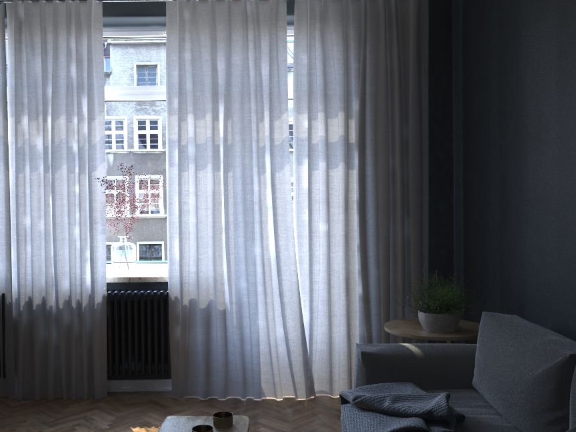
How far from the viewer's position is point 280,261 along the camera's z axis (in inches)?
160

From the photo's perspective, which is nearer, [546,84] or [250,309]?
[546,84]

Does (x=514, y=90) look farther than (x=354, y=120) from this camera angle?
No

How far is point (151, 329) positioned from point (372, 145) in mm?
2034

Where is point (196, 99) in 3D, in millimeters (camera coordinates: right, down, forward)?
(-633, -807, 4068)

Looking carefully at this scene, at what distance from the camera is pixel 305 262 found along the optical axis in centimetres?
414

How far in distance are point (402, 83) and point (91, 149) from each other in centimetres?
221

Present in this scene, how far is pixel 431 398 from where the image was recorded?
8.38 feet

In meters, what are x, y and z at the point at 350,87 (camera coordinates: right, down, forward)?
(0.43, -0.89, 4.09)

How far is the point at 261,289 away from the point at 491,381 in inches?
74.3

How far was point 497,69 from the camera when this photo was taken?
3.51 meters

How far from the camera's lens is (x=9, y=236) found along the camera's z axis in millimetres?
4059

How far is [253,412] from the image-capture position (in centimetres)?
381

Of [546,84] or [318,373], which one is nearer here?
[546,84]

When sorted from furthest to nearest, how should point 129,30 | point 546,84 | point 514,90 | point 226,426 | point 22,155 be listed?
point 129,30 > point 22,155 > point 514,90 > point 546,84 > point 226,426

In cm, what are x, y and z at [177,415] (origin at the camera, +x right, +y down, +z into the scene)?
(-71, 128, 377)

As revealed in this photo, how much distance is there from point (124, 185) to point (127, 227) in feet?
1.20

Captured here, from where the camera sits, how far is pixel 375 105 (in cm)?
415

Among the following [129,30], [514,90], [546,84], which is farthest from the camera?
[129,30]

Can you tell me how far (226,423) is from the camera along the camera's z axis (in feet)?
6.79

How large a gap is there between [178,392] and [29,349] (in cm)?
108

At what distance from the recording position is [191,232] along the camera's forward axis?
13.5ft

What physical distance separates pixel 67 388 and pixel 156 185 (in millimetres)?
1586
